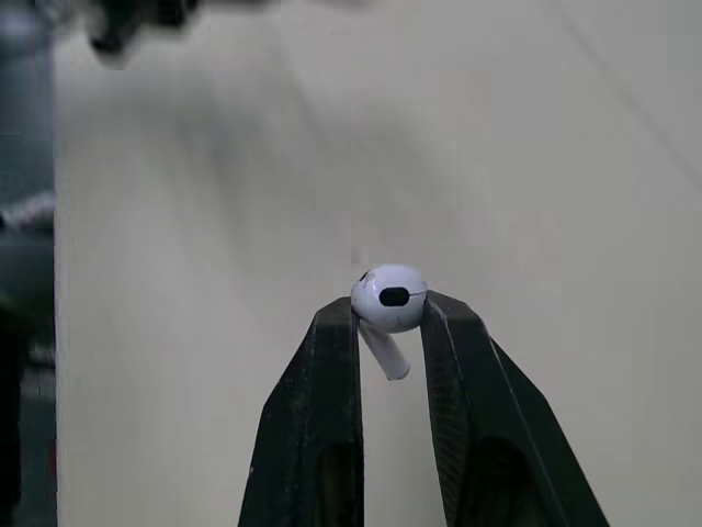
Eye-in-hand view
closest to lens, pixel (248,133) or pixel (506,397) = Pixel (506,397).
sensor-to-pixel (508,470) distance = 6cm.
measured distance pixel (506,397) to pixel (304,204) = 21cm.
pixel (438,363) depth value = 8cm.
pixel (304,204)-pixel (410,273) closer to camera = Pixel (410,273).
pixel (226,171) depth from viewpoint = 27cm.
